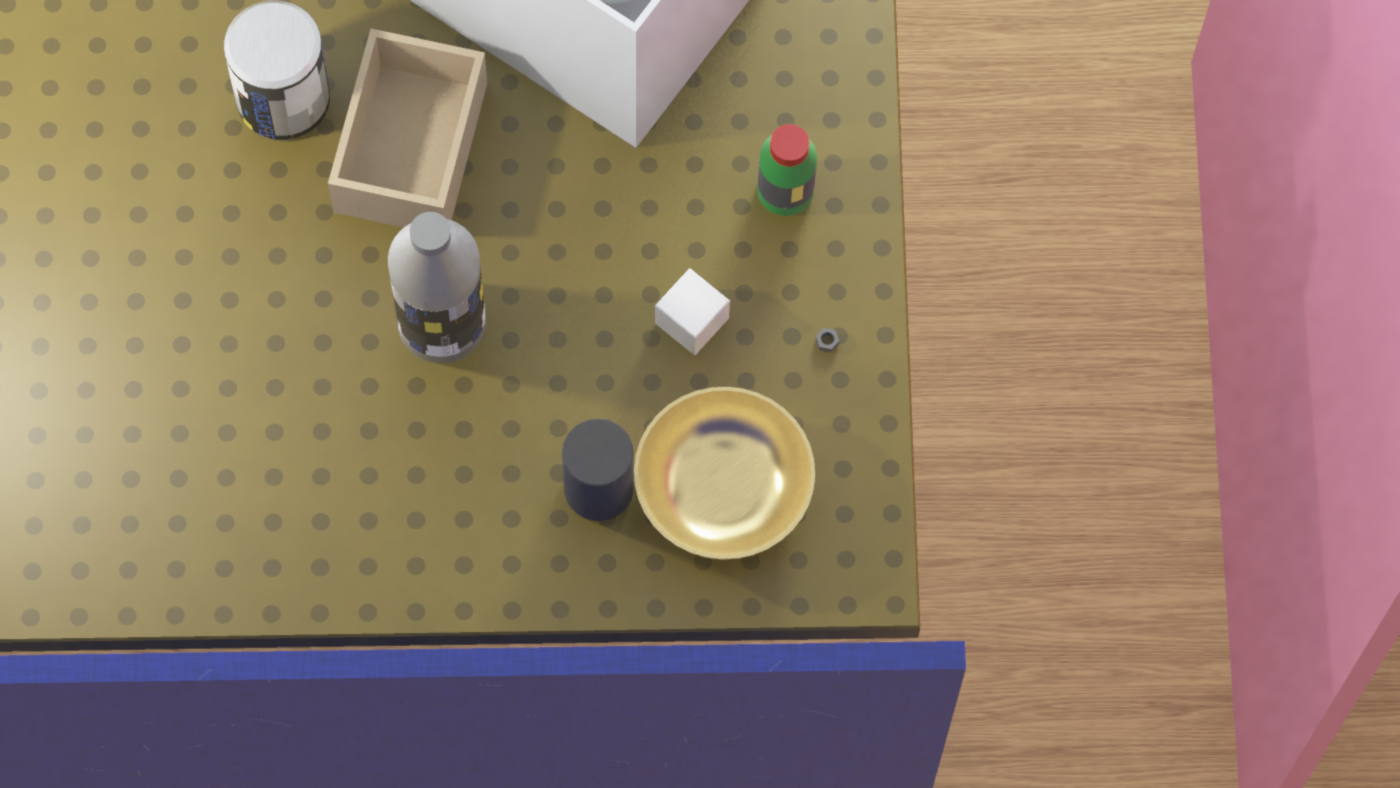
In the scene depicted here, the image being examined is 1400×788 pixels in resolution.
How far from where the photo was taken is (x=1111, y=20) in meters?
4.054

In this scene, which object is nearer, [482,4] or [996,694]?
[482,4]

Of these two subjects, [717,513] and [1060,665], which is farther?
[1060,665]

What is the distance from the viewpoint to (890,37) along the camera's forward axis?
3260 mm

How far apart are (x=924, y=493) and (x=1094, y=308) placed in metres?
0.253

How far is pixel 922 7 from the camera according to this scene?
159.68 inches

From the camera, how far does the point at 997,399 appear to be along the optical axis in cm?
391.9

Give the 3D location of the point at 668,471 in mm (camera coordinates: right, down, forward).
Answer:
(-24, 59, 3126)

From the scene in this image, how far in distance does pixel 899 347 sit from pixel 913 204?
82.8 centimetres

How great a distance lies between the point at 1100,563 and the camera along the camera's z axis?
152.18 inches

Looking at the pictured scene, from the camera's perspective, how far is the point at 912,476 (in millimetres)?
3137

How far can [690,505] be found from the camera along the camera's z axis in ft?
10.244

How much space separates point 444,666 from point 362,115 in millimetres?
576

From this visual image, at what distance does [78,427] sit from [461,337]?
0.999ft

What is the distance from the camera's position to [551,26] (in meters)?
3.117

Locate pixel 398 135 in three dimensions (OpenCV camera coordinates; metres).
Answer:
(-0.238, -0.204, 3.223)

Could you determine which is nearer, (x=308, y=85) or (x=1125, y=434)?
(x=308, y=85)

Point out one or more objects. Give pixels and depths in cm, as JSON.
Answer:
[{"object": "bowl", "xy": [724, 472], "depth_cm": 313.2}, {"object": "cube", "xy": [692, 311], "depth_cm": 313.6}]
